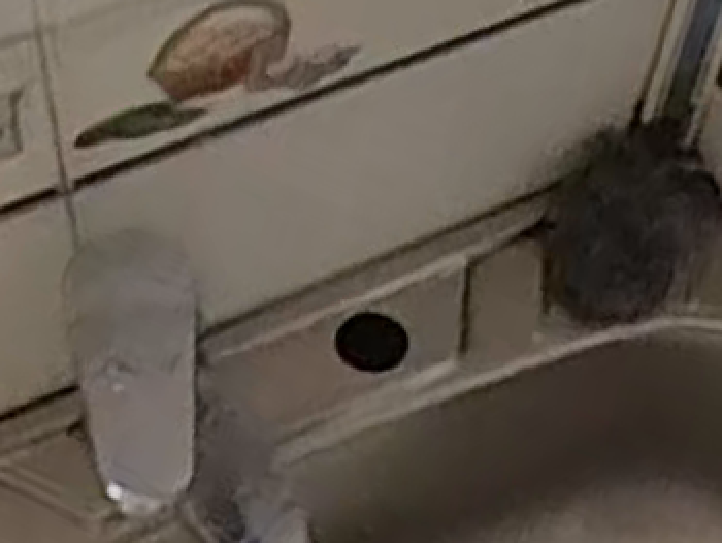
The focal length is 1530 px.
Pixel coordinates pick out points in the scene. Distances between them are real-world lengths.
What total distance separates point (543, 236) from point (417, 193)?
69mm

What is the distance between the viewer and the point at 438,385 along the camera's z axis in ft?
2.154

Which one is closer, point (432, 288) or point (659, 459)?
point (432, 288)

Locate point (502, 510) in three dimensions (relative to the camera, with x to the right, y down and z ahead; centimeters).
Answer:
(7.1, 11.9, 76.5)

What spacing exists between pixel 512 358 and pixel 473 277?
41 millimetres

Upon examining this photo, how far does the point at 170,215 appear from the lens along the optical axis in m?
0.697

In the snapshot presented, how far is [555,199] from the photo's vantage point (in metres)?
0.685

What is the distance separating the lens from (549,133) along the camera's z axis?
715mm

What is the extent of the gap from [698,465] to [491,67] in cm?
22.0

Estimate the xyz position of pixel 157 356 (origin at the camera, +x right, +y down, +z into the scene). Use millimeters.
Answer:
(-65, 27, 493)

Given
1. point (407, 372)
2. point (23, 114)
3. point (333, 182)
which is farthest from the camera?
point (333, 182)

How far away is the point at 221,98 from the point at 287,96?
1.07 inches

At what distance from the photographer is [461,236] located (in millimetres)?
682

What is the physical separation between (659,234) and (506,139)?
0.278ft

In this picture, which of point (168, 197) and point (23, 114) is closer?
point (23, 114)

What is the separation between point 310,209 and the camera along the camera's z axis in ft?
2.363

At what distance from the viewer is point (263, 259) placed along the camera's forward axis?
0.721 meters

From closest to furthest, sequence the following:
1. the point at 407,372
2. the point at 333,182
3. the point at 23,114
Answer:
the point at 23,114
the point at 407,372
the point at 333,182

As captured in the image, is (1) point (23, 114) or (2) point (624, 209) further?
(2) point (624, 209)

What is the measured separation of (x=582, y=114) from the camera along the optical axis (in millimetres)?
710

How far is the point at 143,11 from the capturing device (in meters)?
0.494

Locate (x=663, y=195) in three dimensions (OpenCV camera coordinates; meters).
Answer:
(0.139, -0.035, 0.702)

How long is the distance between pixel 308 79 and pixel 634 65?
0.649ft
